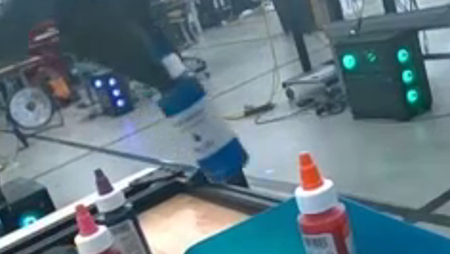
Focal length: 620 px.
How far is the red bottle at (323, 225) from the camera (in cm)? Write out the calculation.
True size ≈ 3.0 cm
Endpoints: (302, 231), (348, 220)
Size in pixels = √((348 − 302)² + (231 − 220)²) = 47 px
Depth = focal length × true size ÷ size in pixels = 620 × 3.0 ÷ 47 = 39.6 cm
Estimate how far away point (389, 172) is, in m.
2.674
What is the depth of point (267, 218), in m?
0.490
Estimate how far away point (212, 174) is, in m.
0.463
